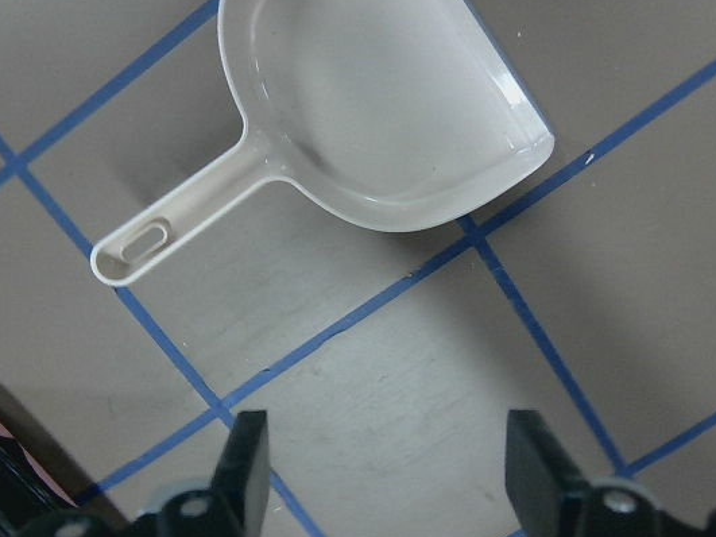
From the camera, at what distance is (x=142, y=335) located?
18.75 inches

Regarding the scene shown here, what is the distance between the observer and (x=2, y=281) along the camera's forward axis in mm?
463

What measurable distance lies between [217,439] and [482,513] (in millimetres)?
226

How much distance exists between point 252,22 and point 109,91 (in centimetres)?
11.0

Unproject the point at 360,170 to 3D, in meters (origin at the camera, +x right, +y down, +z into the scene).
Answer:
(0.002, -0.070, 0.453)

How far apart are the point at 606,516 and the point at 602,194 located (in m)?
0.40

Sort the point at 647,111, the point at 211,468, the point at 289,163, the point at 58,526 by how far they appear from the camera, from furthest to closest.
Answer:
the point at 211,468 → the point at 647,111 → the point at 289,163 → the point at 58,526

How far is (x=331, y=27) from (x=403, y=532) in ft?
1.31

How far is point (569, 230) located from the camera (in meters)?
0.47

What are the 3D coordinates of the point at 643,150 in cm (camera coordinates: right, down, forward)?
(20.5, -8.5, 45.8)

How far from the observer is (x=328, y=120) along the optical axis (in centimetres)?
44.4

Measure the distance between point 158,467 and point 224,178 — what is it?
0.26 metres

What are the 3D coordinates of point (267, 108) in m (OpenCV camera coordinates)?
(-0.063, -0.111, 0.441)

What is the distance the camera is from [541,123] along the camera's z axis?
0.45 metres

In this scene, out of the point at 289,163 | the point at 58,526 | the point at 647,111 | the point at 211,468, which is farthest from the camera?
the point at 211,468

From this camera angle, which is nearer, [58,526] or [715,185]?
[58,526]

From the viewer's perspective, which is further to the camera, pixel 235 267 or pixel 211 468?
pixel 211 468

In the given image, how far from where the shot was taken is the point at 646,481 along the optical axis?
518mm

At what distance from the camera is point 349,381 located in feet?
1.61

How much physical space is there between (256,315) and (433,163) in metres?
0.17

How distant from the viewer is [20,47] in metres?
0.43

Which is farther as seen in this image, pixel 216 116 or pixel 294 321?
pixel 294 321

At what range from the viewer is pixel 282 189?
1.495 feet
